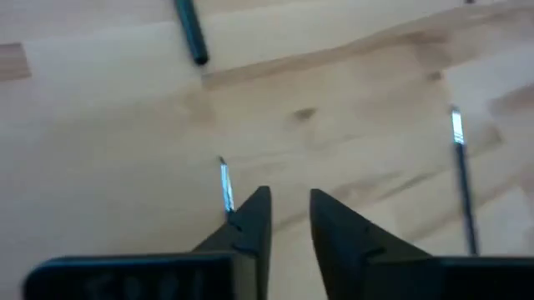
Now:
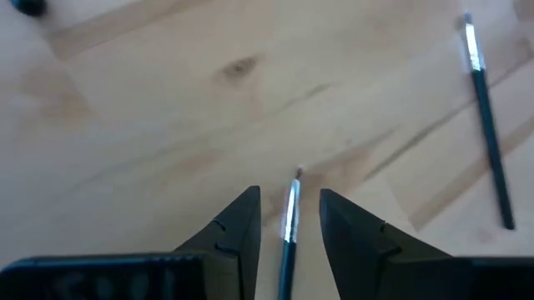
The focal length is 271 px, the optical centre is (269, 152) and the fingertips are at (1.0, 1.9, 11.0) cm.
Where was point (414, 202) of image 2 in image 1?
[409, 225]
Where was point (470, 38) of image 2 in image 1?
[455, 121]
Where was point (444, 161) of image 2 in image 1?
[431, 202]
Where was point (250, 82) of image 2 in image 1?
[309, 123]
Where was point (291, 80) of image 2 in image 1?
[334, 127]
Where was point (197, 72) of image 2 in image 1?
[278, 111]
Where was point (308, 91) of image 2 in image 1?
[344, 136]
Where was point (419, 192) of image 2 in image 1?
[411, 219]
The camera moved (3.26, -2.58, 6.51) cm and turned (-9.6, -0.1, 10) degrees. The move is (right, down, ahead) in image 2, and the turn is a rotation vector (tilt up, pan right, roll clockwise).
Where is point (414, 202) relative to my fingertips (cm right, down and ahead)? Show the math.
Match in image 1: (409, 225)
Lens distortion: small
With the camera's turn undone = (409, 225) rotated by (9.6, 0.1, -10) degrees = (413, 154)
Disparity in y = 154 − 202 = -48 px
Pixels from centre = 154 − 152 = 2 px
Depth = (focal length × move down − pixels from centre × move ahead) ÷ disparity = (271 × (-2.58) − 2 × 6.51) ÷ (-48) = (-699.18 − 13.02) ÷ (-48) = -712.2 ÷ (-48) = 14.8 cm
Right of the camera = (x − centre x) × depth ÷ focal length = (414 − 269) × 14.8 ÷ 271 = 7.9 cm
Down from the camera = (y − centre y) × depth ÷ focal length = (202 − 152) × 14.8 ÷ 271 = 2.7 cm
From the fingertips = (right, down, depth) − fingertips = (7.9, 2.7, 14.8) − (1.0, 1.9, 11.0) = (6.9, 0.8, 3.8) cm
Between the fingers? no
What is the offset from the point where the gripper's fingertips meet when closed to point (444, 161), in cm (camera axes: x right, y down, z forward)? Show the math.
Match in image 1: (431, 202)
Lens distortion: small
With the camera's turn undone = (431, 202) rotated by (9.6, 0.1, -10) degrees = (433, 128)
Disparity in y = 128 − 161 = -33 px
Pixels from centre = 128 − 152 = -24 px
Depth = (focal length × move down − pixels from centre × move ahead) ÷ disparity = (271 × (-2.58) − (-24) × 6.51) ÷ (-33) = (-699.18 − (-156.24)) ÷ (-33) = -542.94 ÷ (-33) = 16.5 cm
Right of the camera ≈ 10.8 cm
Down from the camera ≈ 0.5 cm
From the fingertips = (right, down, depth) − fingertips = (10.8, 0.5, 16.5) − (1.0, 1.9, 11.0) = (9.8, -1.4, 5.5) cm
Between the fingers? no
